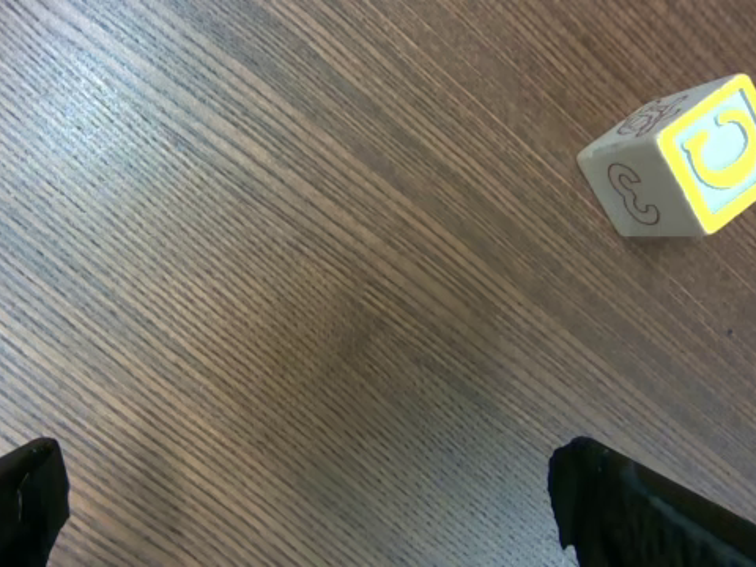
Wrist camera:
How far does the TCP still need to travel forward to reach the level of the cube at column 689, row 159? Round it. Still 6cm.
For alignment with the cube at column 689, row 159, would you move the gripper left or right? Hmm, right.
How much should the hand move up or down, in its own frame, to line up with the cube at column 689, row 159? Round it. Move 4cm up.
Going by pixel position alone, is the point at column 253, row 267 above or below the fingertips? In the image, the point at column 253, row 267 is above the fingertips.
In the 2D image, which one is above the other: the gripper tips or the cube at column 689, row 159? The cube at column 689, row 159 appears above the gripper tips in the 2D image.
